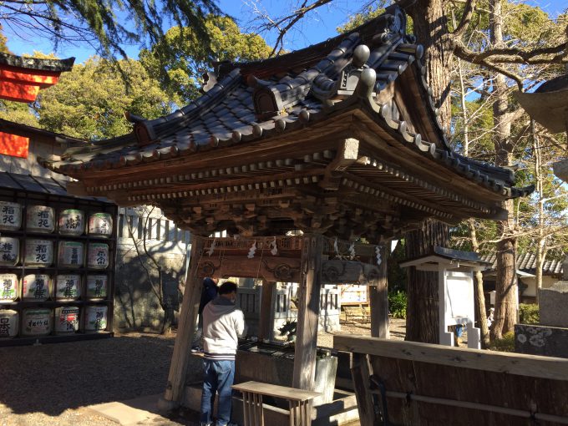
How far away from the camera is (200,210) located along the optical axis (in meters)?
6.11

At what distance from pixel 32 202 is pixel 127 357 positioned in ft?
12.8

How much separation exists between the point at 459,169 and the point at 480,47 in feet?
37.4

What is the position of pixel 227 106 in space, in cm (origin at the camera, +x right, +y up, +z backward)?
(-75, 141, -615)

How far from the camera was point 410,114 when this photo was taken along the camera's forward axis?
18.4 feet

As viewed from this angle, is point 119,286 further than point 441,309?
Yes

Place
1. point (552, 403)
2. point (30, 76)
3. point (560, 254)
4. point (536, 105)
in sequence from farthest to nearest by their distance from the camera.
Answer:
point (560, 254) → point (30, 76) → point (536, 105) → point (552, 403)

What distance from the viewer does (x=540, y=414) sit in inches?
107

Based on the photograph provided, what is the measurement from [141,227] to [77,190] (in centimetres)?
610

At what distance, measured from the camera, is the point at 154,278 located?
12.5 meters

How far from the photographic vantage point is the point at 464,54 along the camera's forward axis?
7816 mm

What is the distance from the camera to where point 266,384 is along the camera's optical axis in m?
4.61

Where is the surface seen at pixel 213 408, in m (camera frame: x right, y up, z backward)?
(-0.84, -2.32, -5.49)

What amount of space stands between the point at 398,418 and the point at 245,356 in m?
3.13

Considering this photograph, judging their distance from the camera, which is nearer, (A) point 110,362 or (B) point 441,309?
(B) point 441,309

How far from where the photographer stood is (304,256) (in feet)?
16.9

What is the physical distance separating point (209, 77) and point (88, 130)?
1720 cm

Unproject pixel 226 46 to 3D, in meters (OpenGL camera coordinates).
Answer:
(-2.51, 7.30, -20.30)

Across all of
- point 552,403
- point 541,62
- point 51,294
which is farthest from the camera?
point 51,294

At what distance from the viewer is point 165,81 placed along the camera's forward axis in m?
8.16

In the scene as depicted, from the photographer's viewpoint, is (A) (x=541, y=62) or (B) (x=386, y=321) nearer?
(B) (x=386, y=321)

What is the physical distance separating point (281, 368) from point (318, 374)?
19.2 inches

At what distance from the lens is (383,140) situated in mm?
3855
